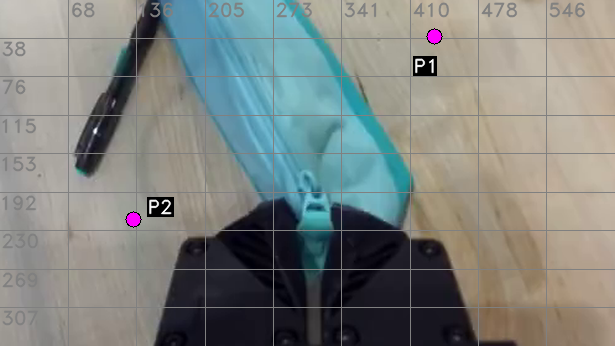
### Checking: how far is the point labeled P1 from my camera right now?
29.6 centimetres.

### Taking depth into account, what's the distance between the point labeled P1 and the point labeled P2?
22.9 centimetres.

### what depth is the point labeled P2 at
29.3 centimetres.

